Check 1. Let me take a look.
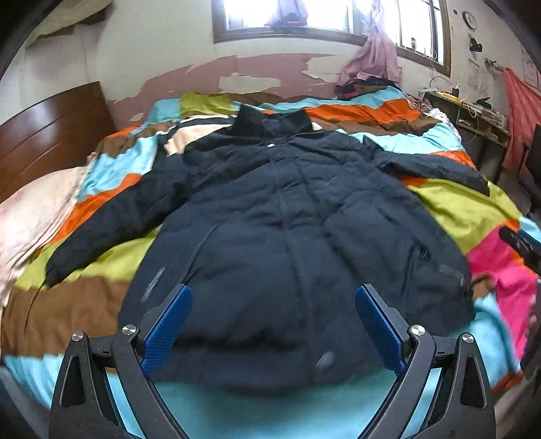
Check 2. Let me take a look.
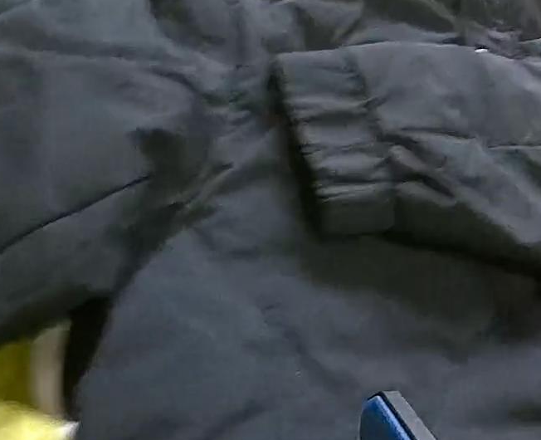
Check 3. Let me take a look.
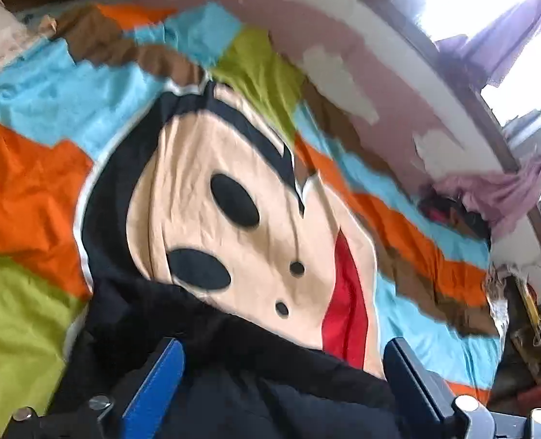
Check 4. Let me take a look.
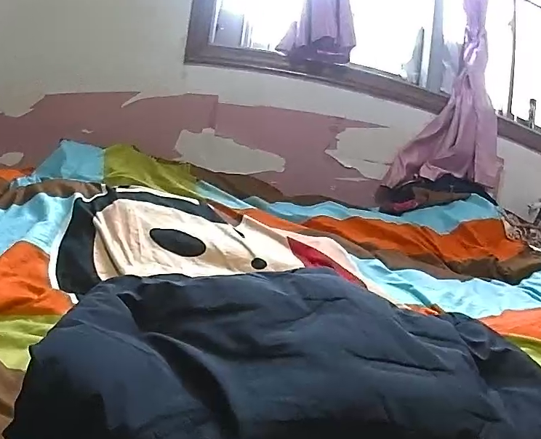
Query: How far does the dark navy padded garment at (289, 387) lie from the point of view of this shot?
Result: 28.4 cm, roughly.
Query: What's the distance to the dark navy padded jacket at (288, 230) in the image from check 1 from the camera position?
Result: Approximately 30.3 cm.
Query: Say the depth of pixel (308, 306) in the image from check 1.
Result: Around 17.2 cm.
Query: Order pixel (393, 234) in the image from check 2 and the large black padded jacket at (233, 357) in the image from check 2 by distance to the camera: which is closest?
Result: The large black padded jacket at (233, 357) in the image from check 2, I think.
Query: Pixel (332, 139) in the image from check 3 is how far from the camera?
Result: 90.5 cm or so.
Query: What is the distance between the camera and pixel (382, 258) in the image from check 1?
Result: 22.0 cm, roughly.
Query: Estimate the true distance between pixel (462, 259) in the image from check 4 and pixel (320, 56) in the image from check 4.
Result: Roughly 83.0 cm.
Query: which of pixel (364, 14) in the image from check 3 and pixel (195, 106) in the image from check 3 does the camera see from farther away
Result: It would be pixel (364, 14) in the image from check 3.
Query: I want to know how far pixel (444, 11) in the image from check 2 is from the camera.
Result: 32.9 cm.
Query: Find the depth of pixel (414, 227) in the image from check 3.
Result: Its depth is about 88.7 cm.
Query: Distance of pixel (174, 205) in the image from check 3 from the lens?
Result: Its depth is about 42.7 cm.
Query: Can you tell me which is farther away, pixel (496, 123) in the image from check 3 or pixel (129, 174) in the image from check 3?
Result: Farther: pixel (496, 123) in the image from check 3
